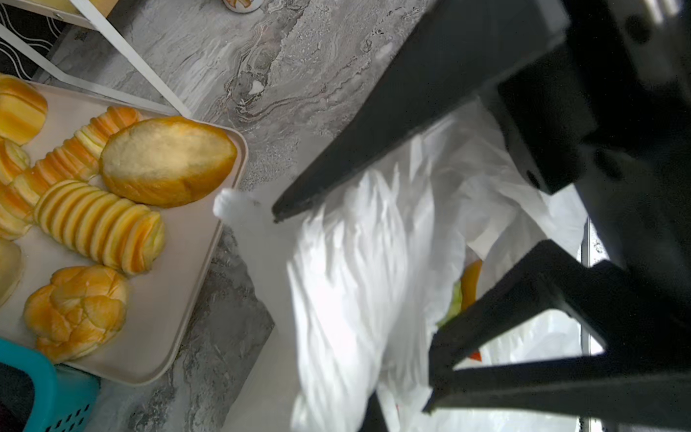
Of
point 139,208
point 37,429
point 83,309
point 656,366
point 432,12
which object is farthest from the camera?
point 139,208

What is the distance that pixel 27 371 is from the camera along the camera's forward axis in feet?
0.822

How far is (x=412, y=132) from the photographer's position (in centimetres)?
6.8

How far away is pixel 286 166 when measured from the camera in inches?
15.58

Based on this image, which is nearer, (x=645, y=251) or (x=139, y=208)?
(x=645, y=251)

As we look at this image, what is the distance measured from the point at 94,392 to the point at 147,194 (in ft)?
0.601

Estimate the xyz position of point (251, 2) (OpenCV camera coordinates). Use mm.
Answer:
(-132, -282, 441)

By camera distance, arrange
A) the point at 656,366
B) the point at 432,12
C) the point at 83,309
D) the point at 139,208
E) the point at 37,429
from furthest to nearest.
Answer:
the point at 139,208, the point at 83,309, the point at 37,429, the point at 656,366, the point at 432,12

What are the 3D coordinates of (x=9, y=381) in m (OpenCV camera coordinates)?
(-0.303, 0.138, 0.314)

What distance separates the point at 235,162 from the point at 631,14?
1.257 ft

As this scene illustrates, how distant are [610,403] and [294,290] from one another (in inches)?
3.35

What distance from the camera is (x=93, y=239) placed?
0.343m

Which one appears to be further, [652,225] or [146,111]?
[146,111]

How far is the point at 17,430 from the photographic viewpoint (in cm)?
30.7

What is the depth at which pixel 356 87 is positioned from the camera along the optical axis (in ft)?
1.373

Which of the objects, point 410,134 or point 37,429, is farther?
point 37,429

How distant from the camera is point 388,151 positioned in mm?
72

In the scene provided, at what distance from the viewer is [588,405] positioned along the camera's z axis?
0.089m

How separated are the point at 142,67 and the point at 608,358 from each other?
39.9 cm

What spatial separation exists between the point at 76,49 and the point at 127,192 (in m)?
0.270

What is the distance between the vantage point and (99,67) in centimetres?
44.6

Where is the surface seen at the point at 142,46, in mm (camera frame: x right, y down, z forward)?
(-288, -225, 451)

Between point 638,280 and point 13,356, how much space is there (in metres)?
0.371
